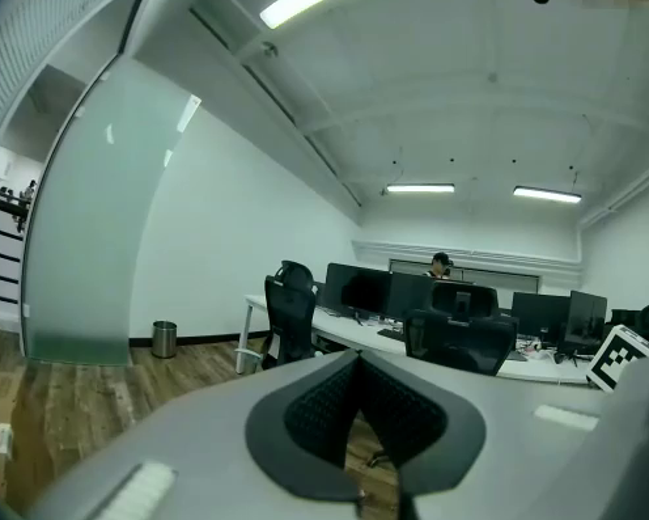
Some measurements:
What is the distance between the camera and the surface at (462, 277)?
approximately 11.2 feet

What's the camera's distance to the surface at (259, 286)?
approximately 9.0 feet

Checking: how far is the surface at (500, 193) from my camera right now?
approximately 9.5 feet

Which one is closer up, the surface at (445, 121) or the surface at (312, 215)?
the surface at (445, 121)

